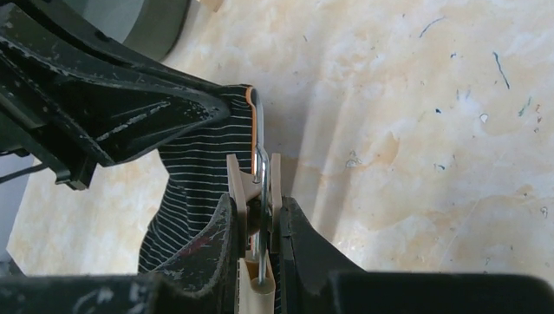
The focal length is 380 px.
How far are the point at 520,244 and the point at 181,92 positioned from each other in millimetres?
192

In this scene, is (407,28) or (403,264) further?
(407,28)

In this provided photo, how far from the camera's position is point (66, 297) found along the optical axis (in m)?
0.033

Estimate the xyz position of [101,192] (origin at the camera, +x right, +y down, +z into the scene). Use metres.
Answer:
(-0.226, 0.046, 0.481)

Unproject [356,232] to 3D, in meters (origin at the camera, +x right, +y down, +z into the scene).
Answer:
(0.051, 0.048, 0.239)

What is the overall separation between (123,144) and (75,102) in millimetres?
38

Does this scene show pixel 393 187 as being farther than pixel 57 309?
Yes

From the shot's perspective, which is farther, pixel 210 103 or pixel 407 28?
pixel 407 28

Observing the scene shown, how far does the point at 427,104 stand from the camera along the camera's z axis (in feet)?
0.748

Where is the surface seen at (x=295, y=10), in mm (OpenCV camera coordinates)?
(16, -127, 324)

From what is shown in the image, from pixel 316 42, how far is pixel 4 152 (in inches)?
8.90

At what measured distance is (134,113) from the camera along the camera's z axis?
21.8cm

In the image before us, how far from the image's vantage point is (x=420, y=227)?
8.42 inches

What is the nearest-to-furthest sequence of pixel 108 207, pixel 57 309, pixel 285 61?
pixel 57 309 < pixel 285 61 < pixel 108 207

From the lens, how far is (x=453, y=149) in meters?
0.212

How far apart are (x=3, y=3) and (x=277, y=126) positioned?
0.190 m

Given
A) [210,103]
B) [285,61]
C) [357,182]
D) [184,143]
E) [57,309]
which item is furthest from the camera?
[285,61]

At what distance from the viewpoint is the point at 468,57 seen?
21.8 centimetres

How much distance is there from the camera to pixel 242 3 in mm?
378

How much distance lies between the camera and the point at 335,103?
273 millimetres

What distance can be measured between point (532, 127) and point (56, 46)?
24.2cm

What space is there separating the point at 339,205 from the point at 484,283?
219 mm

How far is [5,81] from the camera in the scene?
170 millimetres
